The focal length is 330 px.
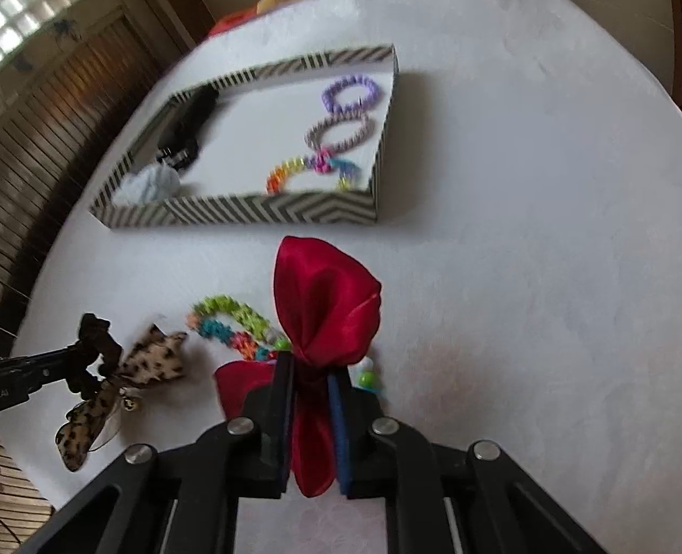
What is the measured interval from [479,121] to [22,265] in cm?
69.5

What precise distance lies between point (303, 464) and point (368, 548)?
0.078 metres

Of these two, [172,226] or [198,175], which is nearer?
[172,226]

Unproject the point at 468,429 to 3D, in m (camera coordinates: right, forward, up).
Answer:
(0.070, 0.155, -0.081)

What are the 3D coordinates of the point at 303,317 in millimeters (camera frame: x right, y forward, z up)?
(-14, 121, -15)

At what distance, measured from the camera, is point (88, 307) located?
0.273 meters

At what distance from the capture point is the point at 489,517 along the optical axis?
4.8cm

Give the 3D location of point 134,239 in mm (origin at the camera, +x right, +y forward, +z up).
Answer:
(-216, 297, 40)

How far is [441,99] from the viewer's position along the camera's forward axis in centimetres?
27.8

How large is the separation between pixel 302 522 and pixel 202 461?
13.2cm

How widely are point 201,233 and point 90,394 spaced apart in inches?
6.54

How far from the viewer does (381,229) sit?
0.742 feet

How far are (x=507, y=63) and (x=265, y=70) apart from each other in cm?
29.4

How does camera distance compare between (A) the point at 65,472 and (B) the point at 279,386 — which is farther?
(A) the point at 65,472

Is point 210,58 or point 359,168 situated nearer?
point 359,168

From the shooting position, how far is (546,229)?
19.5 cm

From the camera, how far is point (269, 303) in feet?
0.723

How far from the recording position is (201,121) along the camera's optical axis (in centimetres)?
36.3

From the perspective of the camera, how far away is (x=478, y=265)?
197 millimetres

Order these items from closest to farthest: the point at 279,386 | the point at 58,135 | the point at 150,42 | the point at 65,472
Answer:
the point at 279,386
the point at 65,472
the point at 58,135
the point at 150,42

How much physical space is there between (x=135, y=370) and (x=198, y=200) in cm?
13.8

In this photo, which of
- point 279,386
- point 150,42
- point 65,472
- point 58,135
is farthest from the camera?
point 150,42

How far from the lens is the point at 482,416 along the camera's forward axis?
0.512ft
